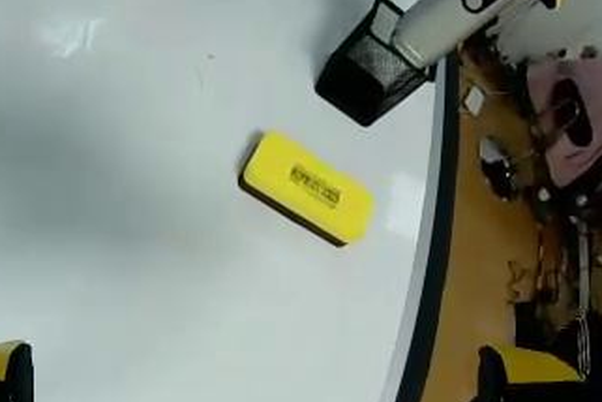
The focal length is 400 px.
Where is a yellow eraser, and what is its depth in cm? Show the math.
Location: (285, 175)
Opposite edges: (251, 154), (367, 227)
Span in the image = √((367 − 251)² + (227 − 154)²) = 137 px
True span ≈ 11.3 cm
Depth = focal length × true span / span in the image = 400 × 11.3 / 137 = 33.0 cm
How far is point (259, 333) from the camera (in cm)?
27.6
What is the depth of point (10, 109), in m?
0.265
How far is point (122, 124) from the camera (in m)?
0.298
